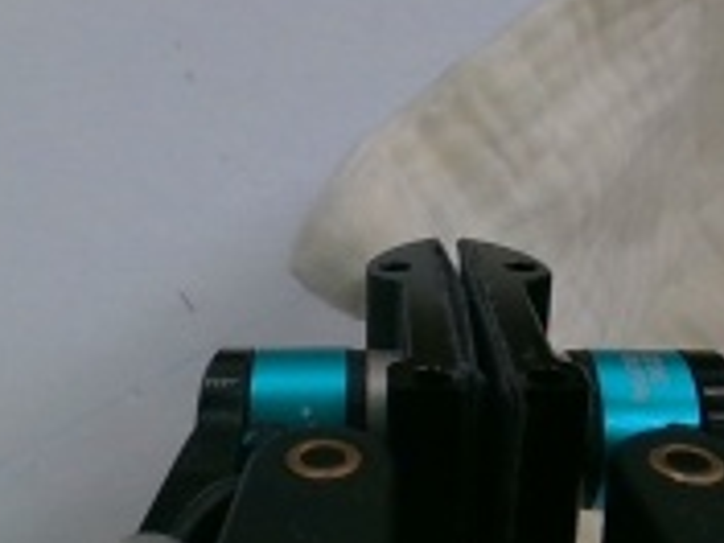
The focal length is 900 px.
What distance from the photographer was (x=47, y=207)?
19.6 cm

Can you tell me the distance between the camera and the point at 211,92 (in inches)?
9.05

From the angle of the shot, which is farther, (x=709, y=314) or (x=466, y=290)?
(x=709, y=314)

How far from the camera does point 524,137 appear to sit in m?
0.160

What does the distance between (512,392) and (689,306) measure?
0.501 feet

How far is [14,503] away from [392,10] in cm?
17.9

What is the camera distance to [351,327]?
19.5cm

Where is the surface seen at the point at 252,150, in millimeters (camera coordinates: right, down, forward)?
(-27, -30, 221)

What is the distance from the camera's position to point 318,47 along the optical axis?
25.1 cm

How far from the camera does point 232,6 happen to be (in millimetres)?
254

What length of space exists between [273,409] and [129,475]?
0.088 m

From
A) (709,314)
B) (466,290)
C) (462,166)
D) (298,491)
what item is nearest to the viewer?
(298,491)

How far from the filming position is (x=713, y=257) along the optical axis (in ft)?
0.744

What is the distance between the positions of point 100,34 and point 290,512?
0.197m

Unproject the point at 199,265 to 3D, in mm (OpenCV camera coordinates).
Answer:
(-36, -1, 196)

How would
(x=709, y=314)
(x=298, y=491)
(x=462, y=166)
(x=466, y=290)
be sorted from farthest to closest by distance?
(x=709, y=314)
(x=462, y=166)
(x=466, y=290)
(x=298, y=491)

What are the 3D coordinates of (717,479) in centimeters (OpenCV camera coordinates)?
(2.8, 1.6, 7.0)

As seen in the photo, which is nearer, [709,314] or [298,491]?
[298,491]

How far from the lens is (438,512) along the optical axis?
0.082 metres

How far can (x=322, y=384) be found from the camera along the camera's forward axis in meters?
0.086

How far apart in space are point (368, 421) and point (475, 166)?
0.240 feet
